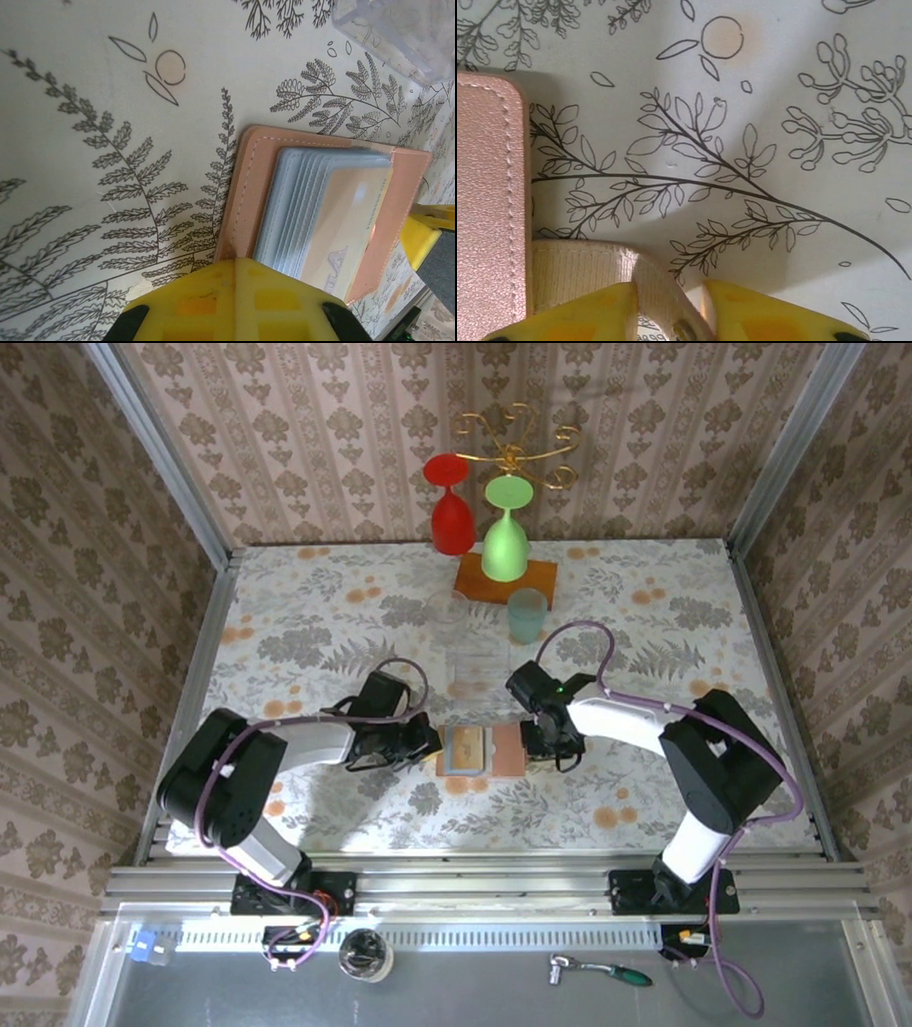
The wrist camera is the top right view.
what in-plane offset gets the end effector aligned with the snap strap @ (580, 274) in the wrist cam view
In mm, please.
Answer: left: 24 mm, up: 8 mm
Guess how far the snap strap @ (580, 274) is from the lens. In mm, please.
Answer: about 91 mm
